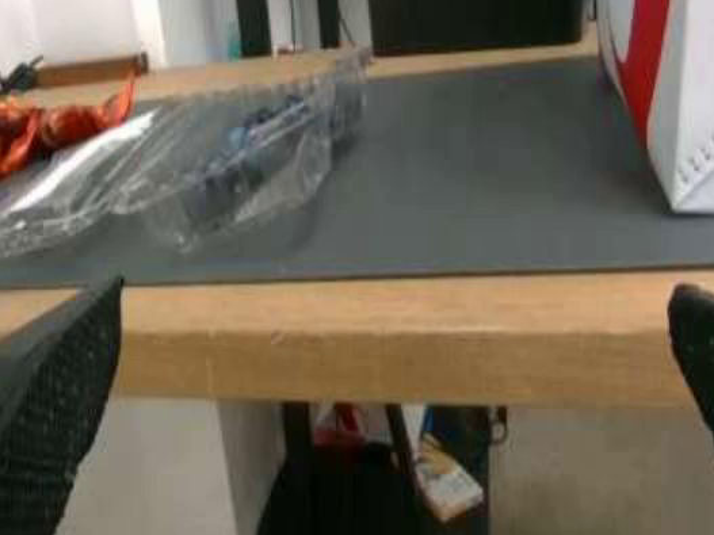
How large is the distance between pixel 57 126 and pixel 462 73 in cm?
34.1

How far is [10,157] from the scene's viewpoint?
470mm

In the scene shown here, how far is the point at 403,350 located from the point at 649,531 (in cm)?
121.0

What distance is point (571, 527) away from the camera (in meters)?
1.275

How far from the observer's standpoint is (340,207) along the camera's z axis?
1.065 feet

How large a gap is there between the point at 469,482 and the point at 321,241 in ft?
3.371

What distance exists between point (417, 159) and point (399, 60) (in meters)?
0.361

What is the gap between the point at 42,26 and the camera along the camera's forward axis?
89.5 centimetres

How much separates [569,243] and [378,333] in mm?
87

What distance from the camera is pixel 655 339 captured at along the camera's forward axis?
200mm

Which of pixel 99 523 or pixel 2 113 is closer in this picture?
pixel 2 113

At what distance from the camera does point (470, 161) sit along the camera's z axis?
36.4cm

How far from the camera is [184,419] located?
110.5 cm

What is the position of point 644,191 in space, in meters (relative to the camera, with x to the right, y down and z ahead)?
(0.126, -0.025, 0.291)

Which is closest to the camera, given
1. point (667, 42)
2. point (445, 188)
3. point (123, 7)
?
point (667, 42)

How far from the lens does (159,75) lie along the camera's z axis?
0.877 metres

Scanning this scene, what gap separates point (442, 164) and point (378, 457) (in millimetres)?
1059

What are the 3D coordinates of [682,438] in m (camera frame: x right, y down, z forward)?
(0.710, 0.281, 1.449)

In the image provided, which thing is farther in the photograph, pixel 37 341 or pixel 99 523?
pixel 99 523

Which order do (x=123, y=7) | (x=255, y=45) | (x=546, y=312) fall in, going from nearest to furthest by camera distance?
(x=546, y=312) → (x=123, y=7) → (x=255, y=45)

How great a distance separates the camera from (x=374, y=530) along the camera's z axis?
121.8 centimetres

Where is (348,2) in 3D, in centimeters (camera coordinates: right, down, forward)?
(-2.3, -54.5, 181.0)

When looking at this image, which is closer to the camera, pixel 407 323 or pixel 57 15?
pixel 407 323
